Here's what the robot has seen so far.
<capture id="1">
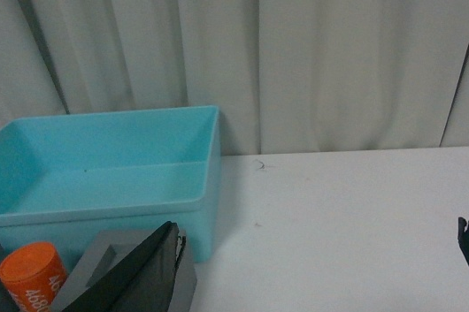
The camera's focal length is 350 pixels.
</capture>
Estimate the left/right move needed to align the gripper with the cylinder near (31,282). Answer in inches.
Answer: 9.1 in left
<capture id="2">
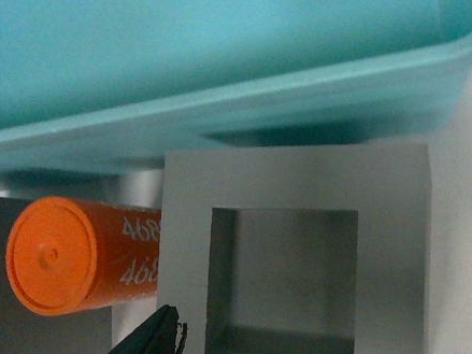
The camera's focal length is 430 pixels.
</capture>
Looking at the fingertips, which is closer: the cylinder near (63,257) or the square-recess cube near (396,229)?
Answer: the square-recess cube
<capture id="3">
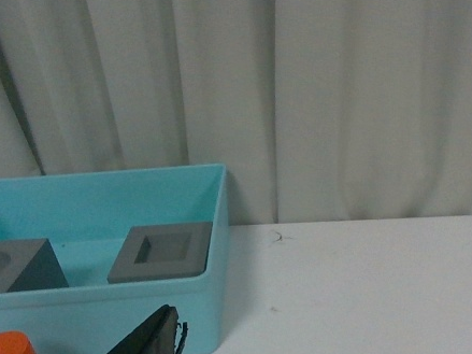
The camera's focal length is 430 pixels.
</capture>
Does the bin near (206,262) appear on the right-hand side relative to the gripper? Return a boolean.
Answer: false
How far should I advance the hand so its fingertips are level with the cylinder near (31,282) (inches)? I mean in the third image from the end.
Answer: about 5.2 in
